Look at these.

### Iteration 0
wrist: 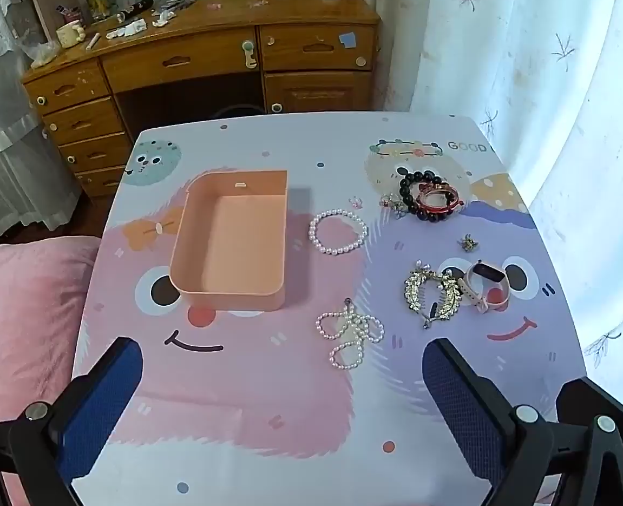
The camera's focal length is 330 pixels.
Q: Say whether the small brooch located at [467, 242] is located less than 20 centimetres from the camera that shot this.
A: No
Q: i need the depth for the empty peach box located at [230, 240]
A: Estimated at 41.6 centimetres.
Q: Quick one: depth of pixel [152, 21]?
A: Close to 76.8 centimetres.

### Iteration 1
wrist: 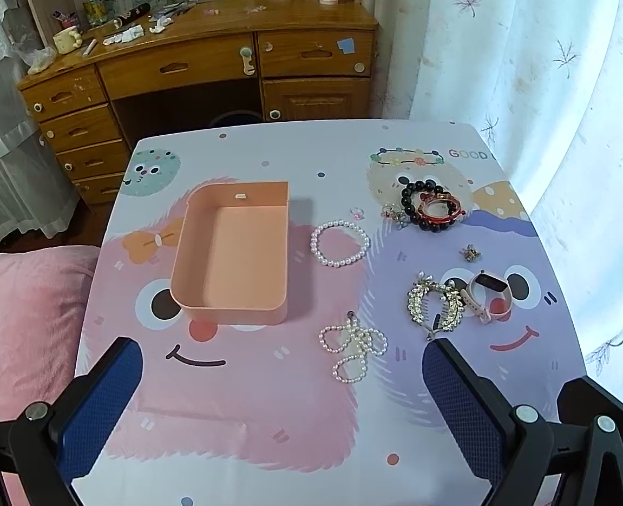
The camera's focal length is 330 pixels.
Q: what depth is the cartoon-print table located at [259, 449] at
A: Roughly 28.9 centimetres.

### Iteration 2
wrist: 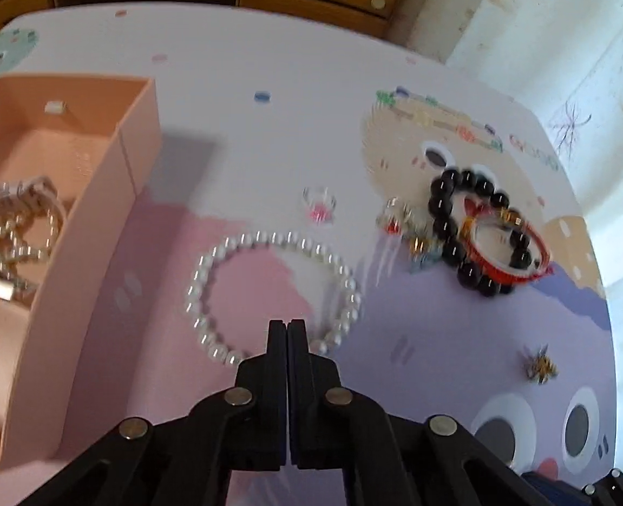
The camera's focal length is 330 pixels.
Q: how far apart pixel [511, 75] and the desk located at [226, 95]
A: I get 37.9 centimetres.
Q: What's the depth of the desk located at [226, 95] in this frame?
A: 19.5 centimetres from the camera.
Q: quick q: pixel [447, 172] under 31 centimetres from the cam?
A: Yes
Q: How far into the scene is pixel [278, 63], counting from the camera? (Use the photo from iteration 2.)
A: Close to 22.5 centimetres.

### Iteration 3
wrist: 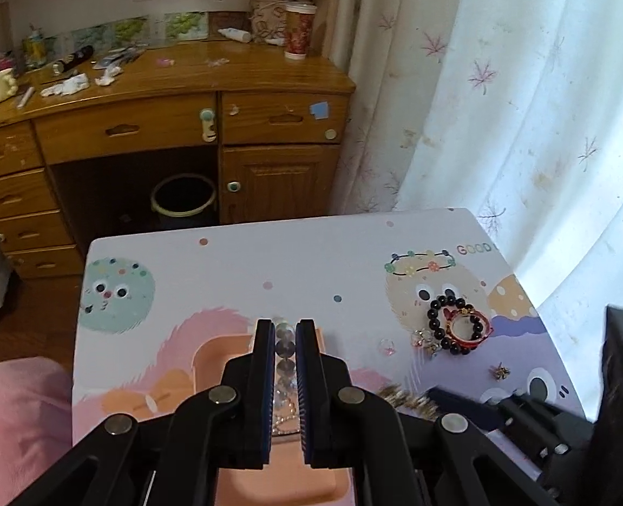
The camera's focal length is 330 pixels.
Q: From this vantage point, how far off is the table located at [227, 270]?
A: That's 42.3 centimetres.
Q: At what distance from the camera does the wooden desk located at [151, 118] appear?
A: Roughly 68.1 centimetres.
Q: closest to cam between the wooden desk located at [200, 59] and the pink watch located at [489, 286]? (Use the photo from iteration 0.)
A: The pink watch is closer.
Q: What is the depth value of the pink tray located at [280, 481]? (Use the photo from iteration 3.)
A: 26.6 centimetres from the camera.
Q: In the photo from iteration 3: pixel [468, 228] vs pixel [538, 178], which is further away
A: Pixel [468, 228] lies farther out.
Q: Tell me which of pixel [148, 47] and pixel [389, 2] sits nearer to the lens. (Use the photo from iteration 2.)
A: Pixel [148, 47], by the look of it.
